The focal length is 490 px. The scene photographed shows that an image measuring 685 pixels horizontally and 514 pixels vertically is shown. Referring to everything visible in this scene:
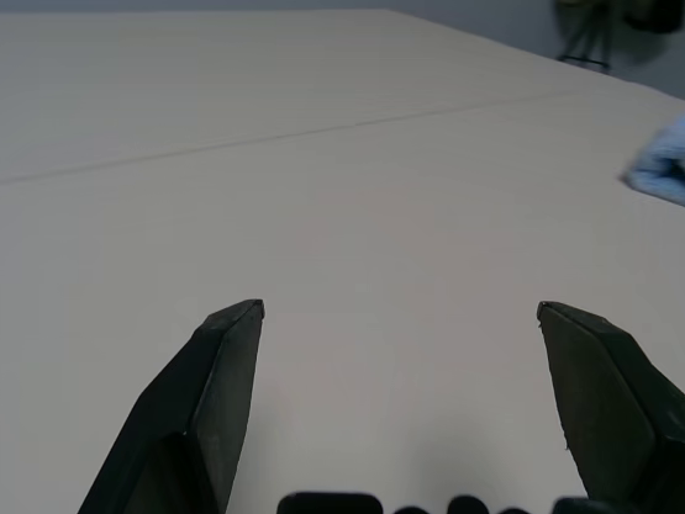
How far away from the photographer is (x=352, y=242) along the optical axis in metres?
0.316

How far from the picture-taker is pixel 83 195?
1.089 feet

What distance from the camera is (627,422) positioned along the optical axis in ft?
0.267

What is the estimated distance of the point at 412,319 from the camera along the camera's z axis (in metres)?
0.261

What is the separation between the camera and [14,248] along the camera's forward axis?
281 millimetres

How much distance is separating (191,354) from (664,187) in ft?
1.474

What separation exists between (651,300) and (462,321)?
13.2 cm

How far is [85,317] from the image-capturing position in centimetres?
24.2

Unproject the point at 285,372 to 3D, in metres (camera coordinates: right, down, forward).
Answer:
(-0.026, 0.054, 0.225)

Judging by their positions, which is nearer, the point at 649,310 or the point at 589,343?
the point at 589,343

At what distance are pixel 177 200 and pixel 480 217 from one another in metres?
0.215

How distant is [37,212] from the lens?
31.1 cm

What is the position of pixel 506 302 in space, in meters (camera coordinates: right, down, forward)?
(0.095, 0.027, 0.281)

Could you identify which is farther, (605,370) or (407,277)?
(407,277)

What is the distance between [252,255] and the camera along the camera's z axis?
0.964 feet

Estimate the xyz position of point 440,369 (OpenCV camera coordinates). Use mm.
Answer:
(47, 55, 236)

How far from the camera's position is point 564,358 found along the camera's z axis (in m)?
0.107

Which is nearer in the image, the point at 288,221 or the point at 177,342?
the point at 177,342

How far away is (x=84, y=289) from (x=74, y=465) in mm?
104

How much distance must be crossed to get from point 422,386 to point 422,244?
11.8cm

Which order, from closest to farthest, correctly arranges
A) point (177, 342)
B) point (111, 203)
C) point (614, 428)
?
point (614, 428), point (177, 342), point (111, 203)

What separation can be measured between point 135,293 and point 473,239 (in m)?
0.214

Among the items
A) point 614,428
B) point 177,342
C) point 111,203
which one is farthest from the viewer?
point 111,203
